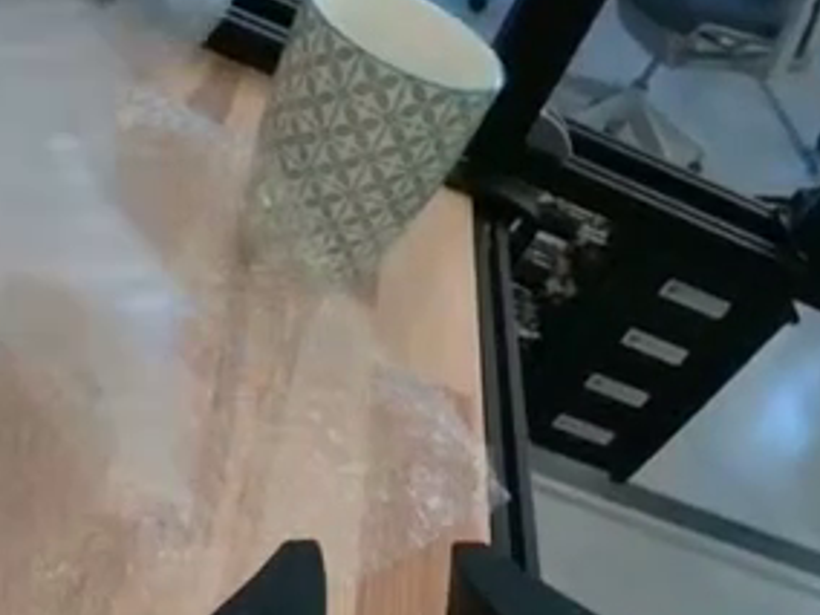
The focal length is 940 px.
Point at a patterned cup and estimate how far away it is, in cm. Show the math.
Pixel: (368, 99)
Edges: (266, 99), (449, 170)
Size in pixels = sqrt((449 - 266)**2 + (170 - 99)**2) = 196 px
Physical size ~ 7.7 cm
Distance from the camera = focal length * physical size / size in pixels = 940 * 7.7 / 196 = 36.9 cm
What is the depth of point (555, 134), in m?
0.544
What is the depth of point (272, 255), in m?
0.406
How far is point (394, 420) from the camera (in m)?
0.371
